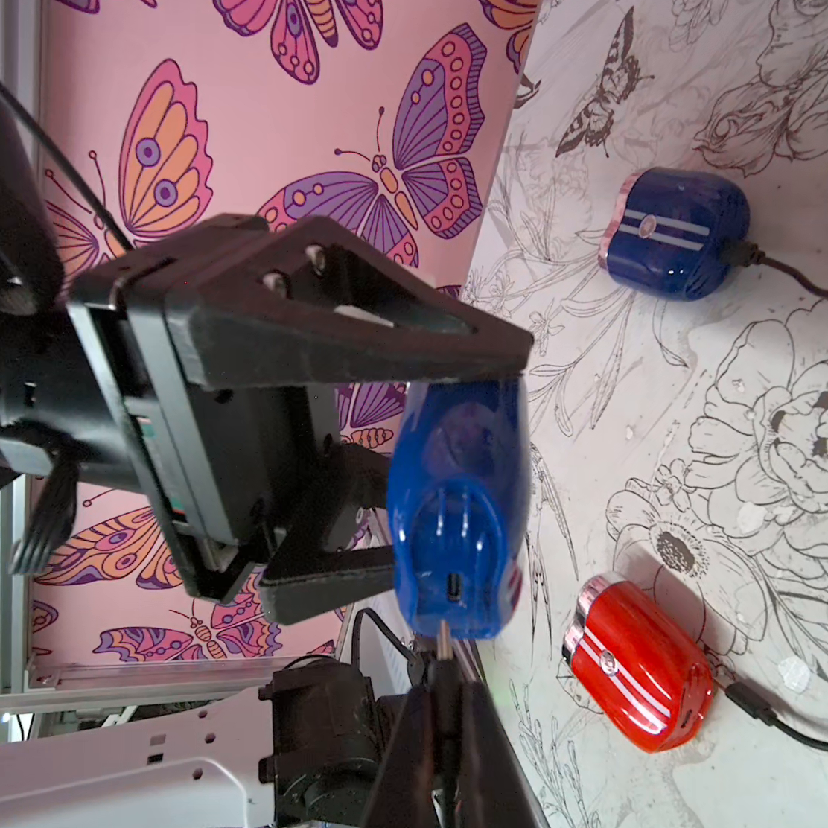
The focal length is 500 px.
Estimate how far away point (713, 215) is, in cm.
22.3
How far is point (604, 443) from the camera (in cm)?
30.3
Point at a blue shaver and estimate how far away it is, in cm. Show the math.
Location: (456, 493)
Opposite edges: (388, 509), (528, 509)
Size in the image = 528 - 388 = 140 px
Physical size ≈ 3.0 cm
Distance from the camera = focal length · physical size / size in the image = 500 · 3.0 / 140 = 10.7 cm
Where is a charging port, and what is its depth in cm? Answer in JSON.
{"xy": [453, 587], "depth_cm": 10.7}
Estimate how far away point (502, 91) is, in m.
0.54
